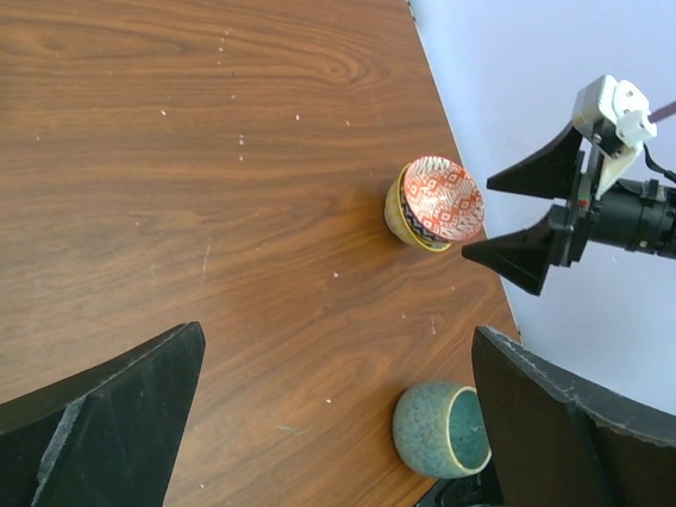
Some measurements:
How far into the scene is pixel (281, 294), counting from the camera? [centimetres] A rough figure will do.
Roughly 48 cm
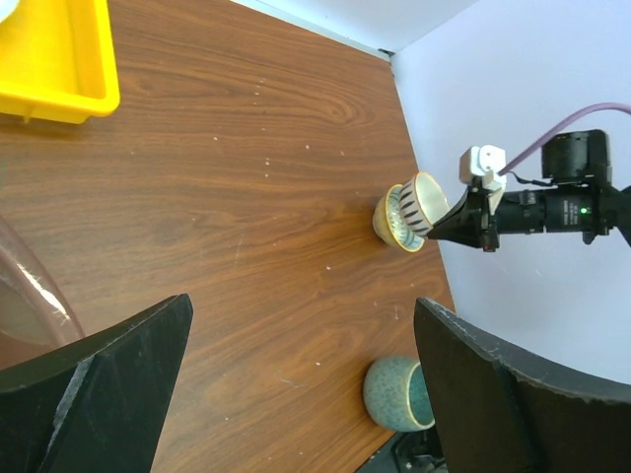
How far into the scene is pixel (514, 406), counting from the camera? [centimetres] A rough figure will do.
Roughly 7 cm
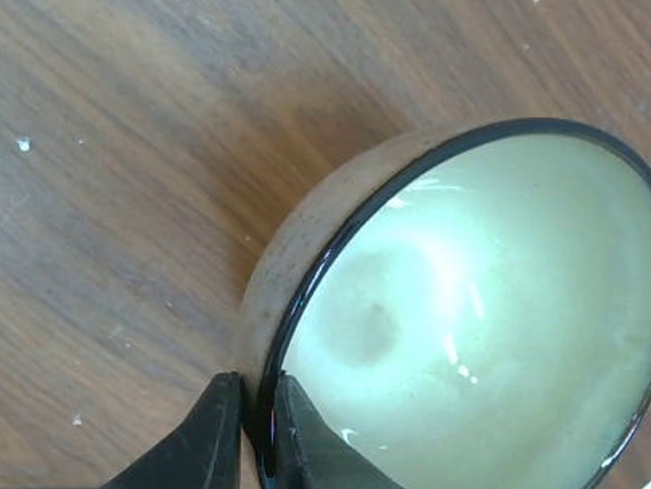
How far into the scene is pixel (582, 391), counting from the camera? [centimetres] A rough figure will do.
Roughly 20 cm
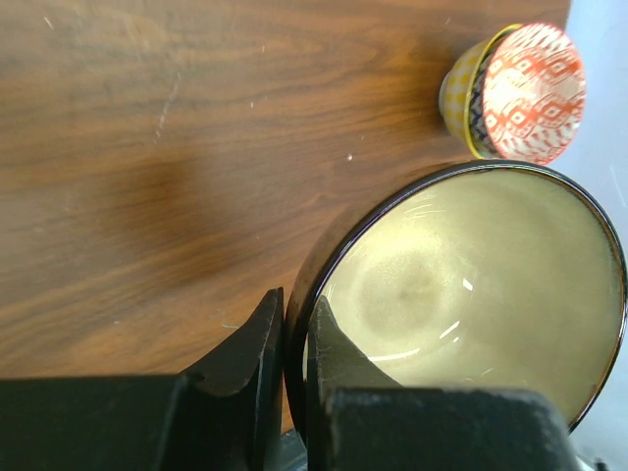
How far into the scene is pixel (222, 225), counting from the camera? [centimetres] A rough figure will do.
Roughly 28 cm
